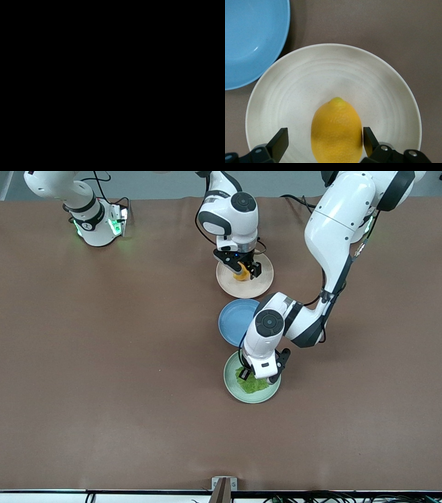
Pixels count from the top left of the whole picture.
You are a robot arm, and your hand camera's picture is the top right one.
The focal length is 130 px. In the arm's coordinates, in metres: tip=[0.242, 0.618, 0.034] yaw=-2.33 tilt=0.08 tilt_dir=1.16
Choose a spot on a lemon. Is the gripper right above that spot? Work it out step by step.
Lemon: pixel (337, 130)
Spot straight below the gripper: (325, 129)
Gap right in the image: about 0.016 m
Gap up in the image: about 0.014 m
Image right, in the arm's axes = (cos(yaw), sin(yaw)) = (cos(-2.33), sin(-2.33)) = (-0.688, -0.725)
Image up, in the arm's axes = (-sin(yaw), cos(yaw)) = (0.725, -0.688)
Move = gap right * image right + gap up * image up = 0.016 * (-0.688, -0.725) + 0.014 * (0.725, -0.688) = (-0.001, -0.021) m
New position = tip + move = (0.242, 0.618) + (-0.001, -0.021) = (0.241, 0.597) m
Distance to move = sqrt((-0.001)^2 + (-0.021)^2) = 0.021 m
Lined up (within 0.02 m)? 0.021 >= 0.02, so no
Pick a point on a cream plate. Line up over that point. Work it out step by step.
Cream plate: pixel (387, 88)
Spot straight below the gripper: (325, 129)
Gap right in the image: about 0.079 m
Gap up in the image: about 0.049 m
Image right, in the arm's axes = (cos(yaw), sin(yaw)) = (cos(-2.33), sin(-2.33)) = (-0.688, -0.725)
Image up, in the arm's axes = (-sin(yaw), cos(yaw)) = (0.725, -0.688)
Move = gap right * image right + gap up * image up = 0.079 * (-0.688, -0.725) + 0.049 * (0.725, -0.688) = (-0.019, -0.091) m
New position = tip + move = (0.242, 0.618) + (-0.019, -0.091) = (0.223, 0.527) m
Distance to move = sqrt((-0.019)^2 + (-0.091)^2) = 0.093 m
Lined up already (within 0.02 m)? 0.093 >= 0.02, so no
